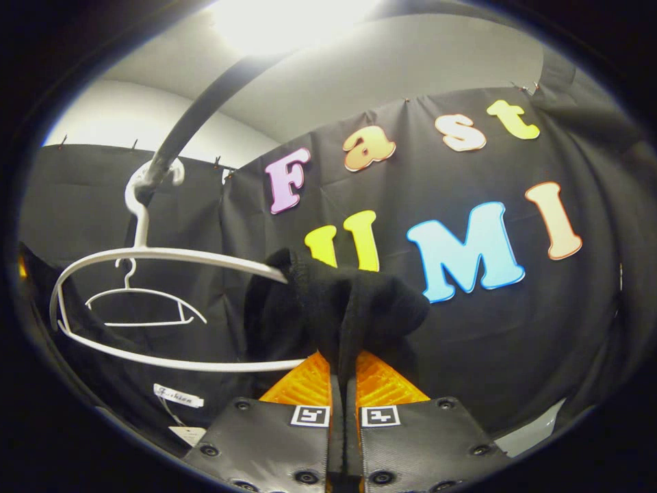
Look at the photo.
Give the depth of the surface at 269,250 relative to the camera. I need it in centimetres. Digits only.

96.1

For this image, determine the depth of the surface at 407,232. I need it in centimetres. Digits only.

68.1

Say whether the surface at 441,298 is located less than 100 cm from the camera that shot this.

yes

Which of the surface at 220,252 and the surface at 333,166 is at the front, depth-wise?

surface at 333,166

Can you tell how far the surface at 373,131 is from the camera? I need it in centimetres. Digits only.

83.2

